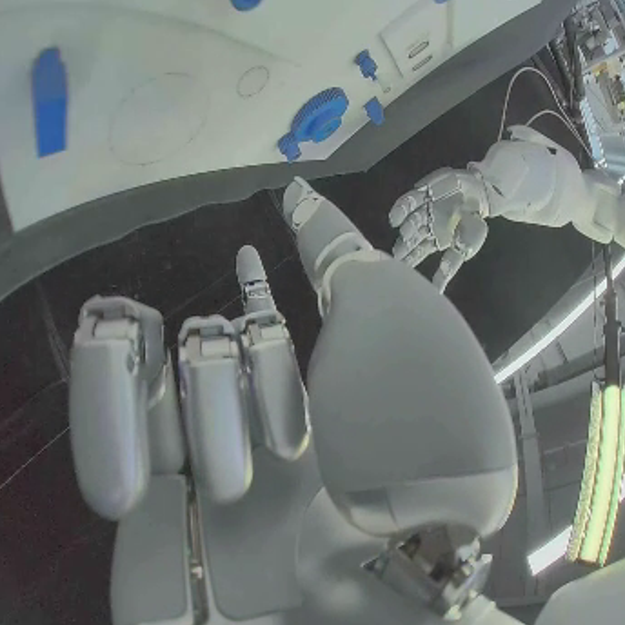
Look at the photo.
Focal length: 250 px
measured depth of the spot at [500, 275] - 100 cm
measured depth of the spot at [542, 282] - 99 cm
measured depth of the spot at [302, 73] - 15 cm
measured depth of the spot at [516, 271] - 99 cm
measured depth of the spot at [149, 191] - 17 cm
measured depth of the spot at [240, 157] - 22 cm
